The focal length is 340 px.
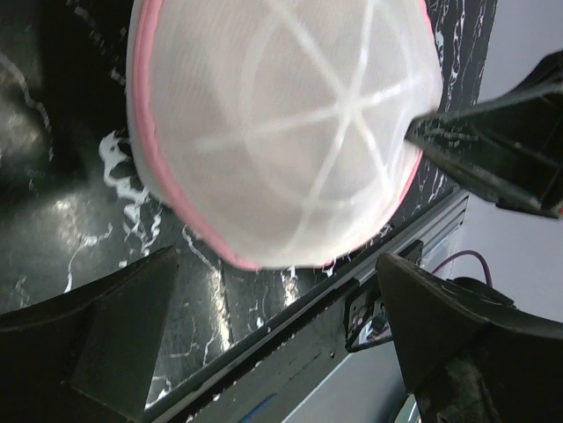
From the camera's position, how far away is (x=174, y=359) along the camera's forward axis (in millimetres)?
262

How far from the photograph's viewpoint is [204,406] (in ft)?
0.99

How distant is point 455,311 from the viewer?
0.08 m

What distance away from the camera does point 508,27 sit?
0.53 m

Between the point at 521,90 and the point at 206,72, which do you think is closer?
the point at 206,72

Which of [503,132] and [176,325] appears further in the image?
[176,325]

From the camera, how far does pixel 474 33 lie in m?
0.47

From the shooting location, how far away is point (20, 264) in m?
0.17

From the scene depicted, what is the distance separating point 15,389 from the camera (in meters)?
0.06

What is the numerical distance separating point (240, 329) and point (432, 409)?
9.07 inches

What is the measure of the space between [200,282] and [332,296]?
0.21 m

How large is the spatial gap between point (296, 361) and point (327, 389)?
127 millimetres

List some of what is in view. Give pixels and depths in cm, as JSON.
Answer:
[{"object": "laundry bag", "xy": [281, 132], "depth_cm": 15.4}]

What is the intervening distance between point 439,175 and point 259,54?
0.47m

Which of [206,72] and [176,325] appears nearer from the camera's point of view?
[206,72]

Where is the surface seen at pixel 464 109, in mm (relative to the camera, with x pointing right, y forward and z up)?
(100, 186, 57)

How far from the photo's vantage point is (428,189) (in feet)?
1.71

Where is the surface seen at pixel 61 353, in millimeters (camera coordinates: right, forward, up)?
(-46, 71, -29)
